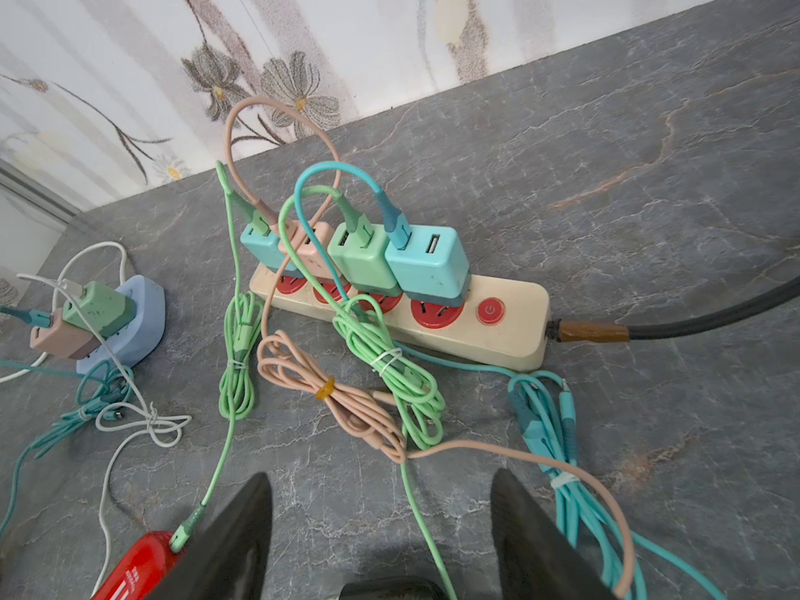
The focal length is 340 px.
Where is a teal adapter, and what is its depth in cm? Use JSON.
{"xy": [430, 267], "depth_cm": 18.7}
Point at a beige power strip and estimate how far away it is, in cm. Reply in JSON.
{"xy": [505, 341], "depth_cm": 20.0}
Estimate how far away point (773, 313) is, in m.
0.179
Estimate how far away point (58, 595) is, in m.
0.287
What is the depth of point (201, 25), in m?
0.391
